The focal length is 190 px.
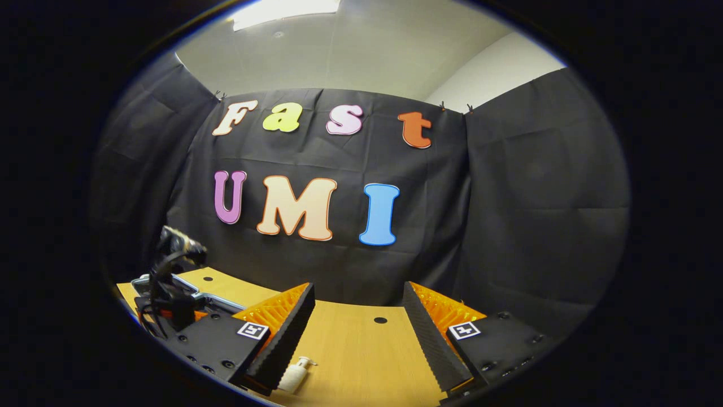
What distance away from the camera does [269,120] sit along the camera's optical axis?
2.609 feet

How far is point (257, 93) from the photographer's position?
79.8 cm

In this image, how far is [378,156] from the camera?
843mm

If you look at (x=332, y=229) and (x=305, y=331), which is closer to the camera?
(x=305, y=331)

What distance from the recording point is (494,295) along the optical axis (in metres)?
0.506

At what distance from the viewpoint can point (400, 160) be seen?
0.855 metres

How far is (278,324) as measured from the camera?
0.248ft

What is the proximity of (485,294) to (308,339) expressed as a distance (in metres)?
0.732

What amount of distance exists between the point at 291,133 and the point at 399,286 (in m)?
1.030

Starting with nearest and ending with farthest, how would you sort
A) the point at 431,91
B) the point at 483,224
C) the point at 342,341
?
the point at 342,341, the point at 483,224, the point at 431,91

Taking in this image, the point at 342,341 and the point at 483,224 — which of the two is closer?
the point at 342,341

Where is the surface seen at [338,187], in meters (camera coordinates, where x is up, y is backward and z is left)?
(0.104, -0.807, 0.108)

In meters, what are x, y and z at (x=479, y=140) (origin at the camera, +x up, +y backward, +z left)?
(0.467, -0.850, -0.714)

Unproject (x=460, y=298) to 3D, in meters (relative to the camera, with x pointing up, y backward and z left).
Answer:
(-0.509, -0.688, -0.487)

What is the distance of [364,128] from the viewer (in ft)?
2.791

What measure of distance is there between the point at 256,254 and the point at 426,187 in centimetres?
92.9

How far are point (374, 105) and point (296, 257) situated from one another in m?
1.011

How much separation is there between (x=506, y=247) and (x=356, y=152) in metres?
0.844

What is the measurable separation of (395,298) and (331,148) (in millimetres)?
897

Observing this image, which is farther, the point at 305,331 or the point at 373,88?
the point at 373,88

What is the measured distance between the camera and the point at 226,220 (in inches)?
28.92

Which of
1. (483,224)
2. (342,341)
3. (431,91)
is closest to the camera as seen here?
(342,341)

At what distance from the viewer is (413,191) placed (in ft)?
2.783
